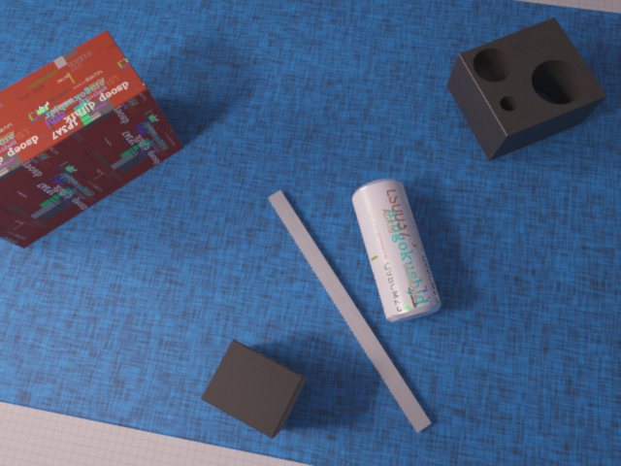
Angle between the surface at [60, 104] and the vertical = 90°
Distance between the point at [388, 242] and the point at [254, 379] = 17.3 cm
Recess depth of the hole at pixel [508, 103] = 2.2 cm
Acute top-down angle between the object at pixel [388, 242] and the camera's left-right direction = 76°
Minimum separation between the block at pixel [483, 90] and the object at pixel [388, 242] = 10.6 cm
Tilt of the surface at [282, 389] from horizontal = 0°
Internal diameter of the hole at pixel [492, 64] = 4.0 cm
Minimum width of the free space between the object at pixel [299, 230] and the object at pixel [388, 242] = 2.0 cm
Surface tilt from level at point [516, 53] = 0°
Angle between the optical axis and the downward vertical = 17°
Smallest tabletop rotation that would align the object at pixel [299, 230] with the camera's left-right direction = 58°
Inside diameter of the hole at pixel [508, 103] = 1.7 cm
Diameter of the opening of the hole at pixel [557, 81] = 5.1 cm
